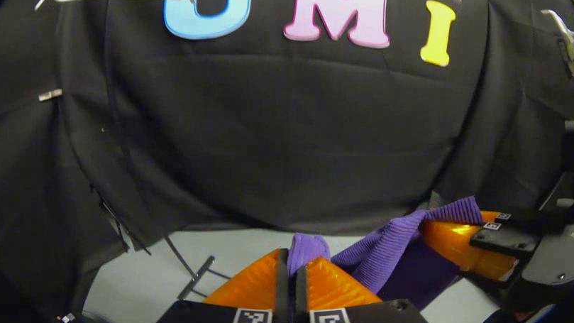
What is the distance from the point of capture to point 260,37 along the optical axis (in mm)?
570

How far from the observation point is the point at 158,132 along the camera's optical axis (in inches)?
27.96

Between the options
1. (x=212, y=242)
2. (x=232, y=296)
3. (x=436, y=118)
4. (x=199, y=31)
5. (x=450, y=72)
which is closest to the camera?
(x=232, y=296)

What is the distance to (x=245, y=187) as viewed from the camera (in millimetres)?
874

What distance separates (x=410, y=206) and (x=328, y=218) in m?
0.463

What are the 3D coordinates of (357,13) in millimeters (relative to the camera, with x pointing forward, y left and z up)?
(511, -210, 494)

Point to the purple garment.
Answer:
(399, 238)

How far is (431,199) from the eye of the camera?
3.245ft

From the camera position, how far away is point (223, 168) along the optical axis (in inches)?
32.26

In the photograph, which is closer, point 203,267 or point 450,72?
point 450,72

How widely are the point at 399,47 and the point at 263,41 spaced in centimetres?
43.0

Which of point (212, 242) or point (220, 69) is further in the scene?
point (212, 242)

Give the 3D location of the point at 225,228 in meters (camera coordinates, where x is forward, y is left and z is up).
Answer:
(1.069, 0.306, -0.389)

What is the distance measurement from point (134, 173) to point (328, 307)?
38.15 inches

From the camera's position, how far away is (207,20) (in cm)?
51.7

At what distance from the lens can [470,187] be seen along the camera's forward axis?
30.87 inches

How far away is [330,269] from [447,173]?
1084 millimetres

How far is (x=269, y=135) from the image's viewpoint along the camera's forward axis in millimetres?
746
